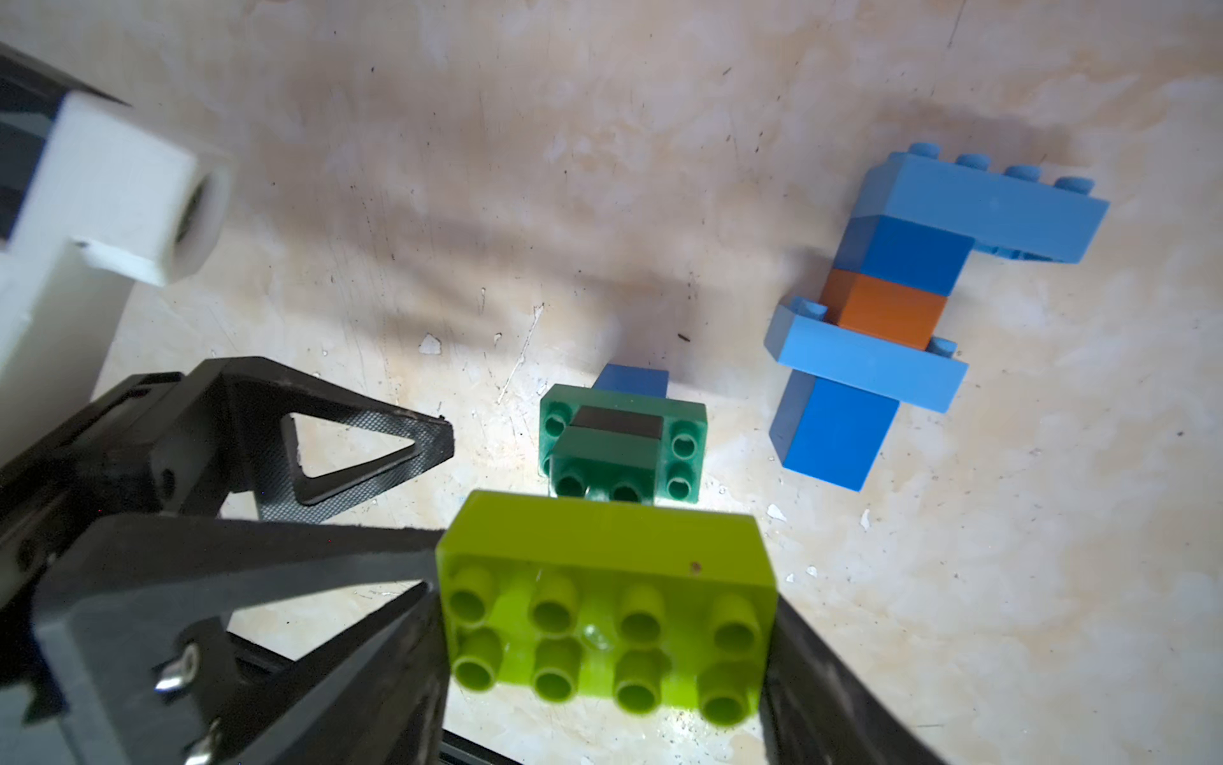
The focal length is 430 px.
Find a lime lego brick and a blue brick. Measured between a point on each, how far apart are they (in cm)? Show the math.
Lime lego brick: pixel (600, 598), depth ≈ 8.0 cm
Blue brick: pixel (834, 421), depth ≈ 17.1 cm
Difference in the image plane ≈ 9.6 cm
Depth difference = 17.1 - 8.0 = 9.1 cm
Distance = √(difference in the image plane² + depth difference²) = √(9.6² + 9.1²) = 13.2 cm
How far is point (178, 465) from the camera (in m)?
0.119
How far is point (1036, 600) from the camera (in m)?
0.201
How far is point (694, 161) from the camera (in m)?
0.188
